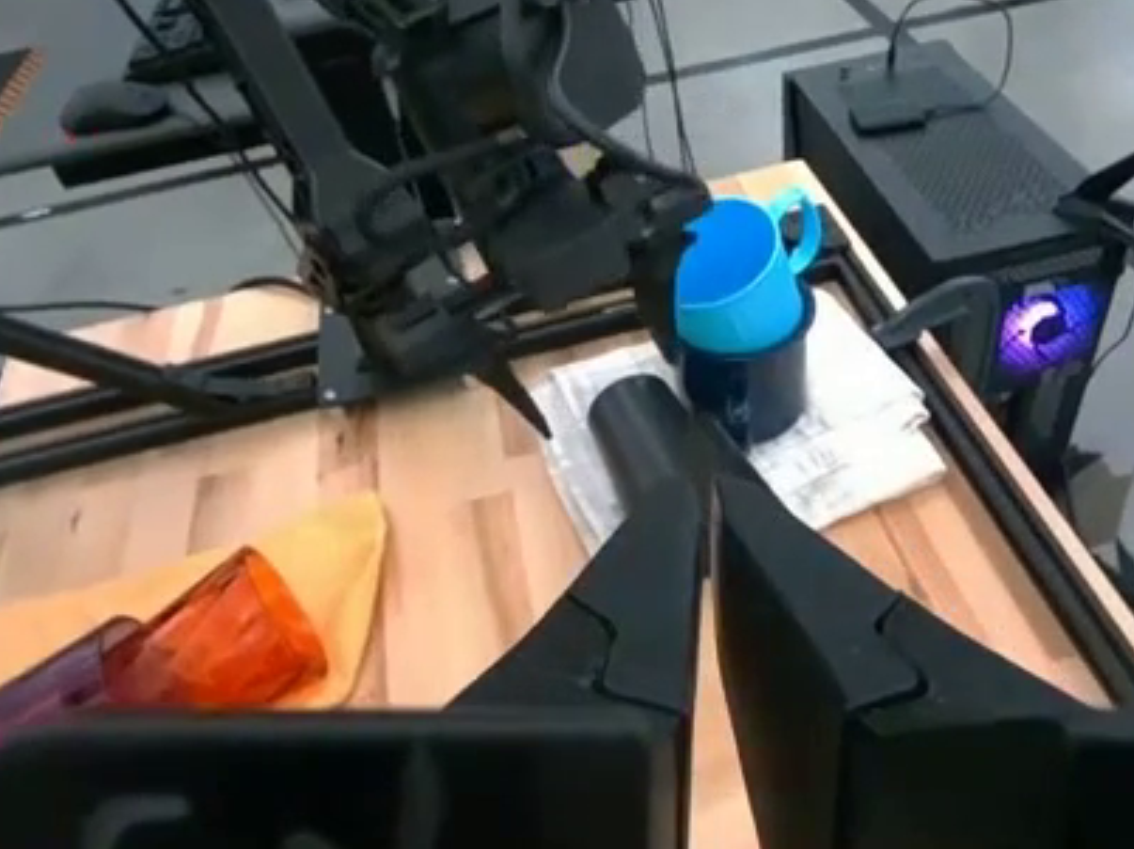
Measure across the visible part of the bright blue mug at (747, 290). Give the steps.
Actual span ≈ 9.3 cm
Opposite edges: (747, 201), (747, 351)
Span in the image = 351 - 201 = 150 px
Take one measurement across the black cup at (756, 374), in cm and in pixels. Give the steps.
Actual span ≈ 8.0 cm
Opposite edges: (693, 404), (806, 352)
Span in the image = sqrt((806 - 693)^2 + (404 - 352)^2) = 124 px
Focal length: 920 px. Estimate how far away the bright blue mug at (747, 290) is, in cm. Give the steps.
Distance = focal length * actual span / span in the image = 920 * 9.3 / 150 = 57.0 cm
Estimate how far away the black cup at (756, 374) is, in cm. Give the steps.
Distance = focal length * actual span / span in the image = 920 * 8.0 / 124 = 59.4 cm
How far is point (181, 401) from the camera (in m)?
0.689
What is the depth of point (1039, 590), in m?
0.539
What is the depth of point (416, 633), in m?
0.565
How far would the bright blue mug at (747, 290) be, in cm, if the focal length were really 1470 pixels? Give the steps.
Distance = focal length * actual span / span in the image = 1470 * 9.3 / 150 = 91.1 cm
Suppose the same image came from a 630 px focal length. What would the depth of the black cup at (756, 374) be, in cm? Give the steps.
Distance = focal length * actual span / span in the image = 630 * 8.0 / 124 = 40.6 cm
